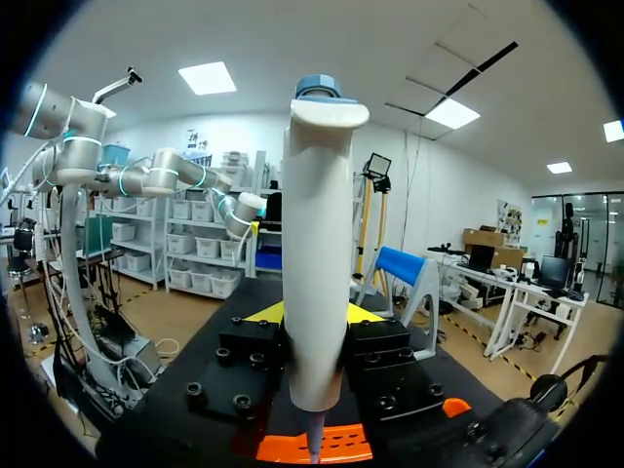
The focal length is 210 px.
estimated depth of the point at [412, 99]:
1.92 meters
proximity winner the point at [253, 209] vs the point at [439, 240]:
The point at [253, 209]
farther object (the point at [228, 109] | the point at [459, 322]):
The point at [228, 109]
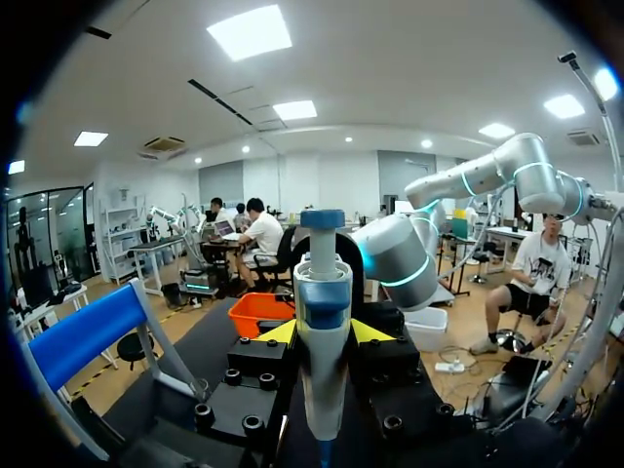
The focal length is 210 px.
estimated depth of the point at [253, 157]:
5.19 meters
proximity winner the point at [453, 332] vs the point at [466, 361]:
The point at [466, 361]
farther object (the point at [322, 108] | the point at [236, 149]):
The point at [236, 149]
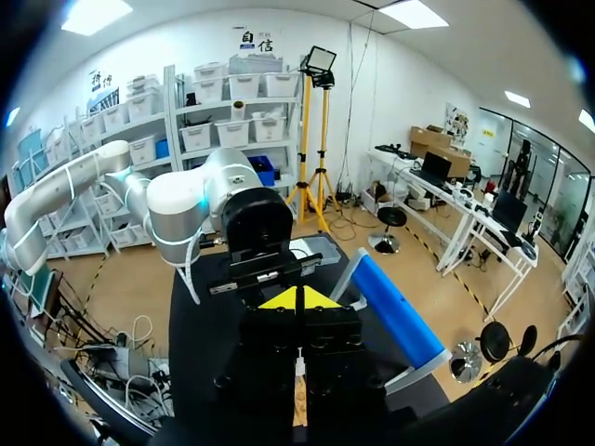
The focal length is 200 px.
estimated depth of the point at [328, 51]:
1.17 meters
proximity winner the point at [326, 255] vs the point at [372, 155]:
The point at [326, 255]
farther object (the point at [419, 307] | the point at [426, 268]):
The point at [426, 268]
